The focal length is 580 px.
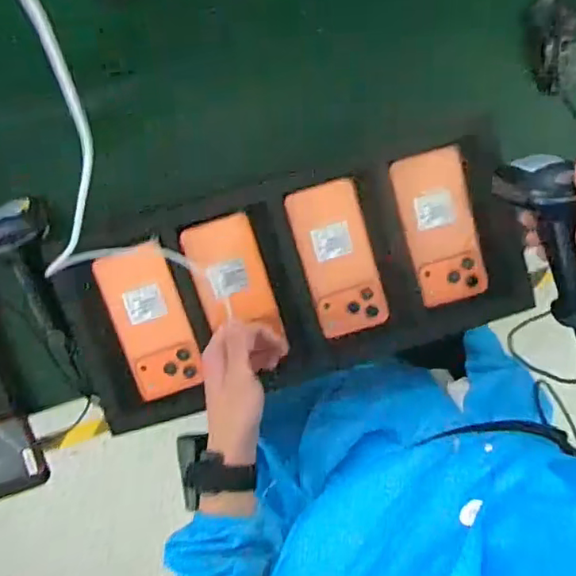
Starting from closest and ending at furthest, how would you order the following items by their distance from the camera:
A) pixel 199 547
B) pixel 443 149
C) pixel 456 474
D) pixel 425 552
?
pixel 425 552 < pixel 456 474 < pixel 199 547 < pixel 443 149

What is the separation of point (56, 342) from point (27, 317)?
0.045 metres

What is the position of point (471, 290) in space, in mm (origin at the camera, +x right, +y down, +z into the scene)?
(202, 3, 639)

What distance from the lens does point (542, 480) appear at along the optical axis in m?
0.410

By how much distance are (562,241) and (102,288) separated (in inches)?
18.41

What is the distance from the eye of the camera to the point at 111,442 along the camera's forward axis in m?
0.802

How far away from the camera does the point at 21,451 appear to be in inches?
28.51

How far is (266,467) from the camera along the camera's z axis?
608 mm

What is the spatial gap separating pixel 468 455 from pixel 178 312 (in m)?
0.334

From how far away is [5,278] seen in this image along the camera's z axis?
688 mm

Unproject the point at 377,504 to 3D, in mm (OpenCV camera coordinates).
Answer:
(64, 155, 419)

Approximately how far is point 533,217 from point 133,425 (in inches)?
18.68

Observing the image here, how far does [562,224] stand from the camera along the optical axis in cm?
55.9

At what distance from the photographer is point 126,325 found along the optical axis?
0.628 meters

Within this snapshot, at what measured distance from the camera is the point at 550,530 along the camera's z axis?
36.5 cm

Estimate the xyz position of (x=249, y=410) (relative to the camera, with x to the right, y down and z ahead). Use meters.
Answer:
(-0.035, 0.110, 0.524)

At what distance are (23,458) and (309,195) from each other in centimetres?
48.2

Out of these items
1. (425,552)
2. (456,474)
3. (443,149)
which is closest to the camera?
(425,552)

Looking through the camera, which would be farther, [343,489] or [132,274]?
[132,274]

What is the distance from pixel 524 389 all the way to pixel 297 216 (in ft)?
1.042

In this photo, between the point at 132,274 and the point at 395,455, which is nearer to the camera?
the point at 395,455

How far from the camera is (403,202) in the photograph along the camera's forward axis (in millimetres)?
632

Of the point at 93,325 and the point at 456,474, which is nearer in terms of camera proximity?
the point at 456,474
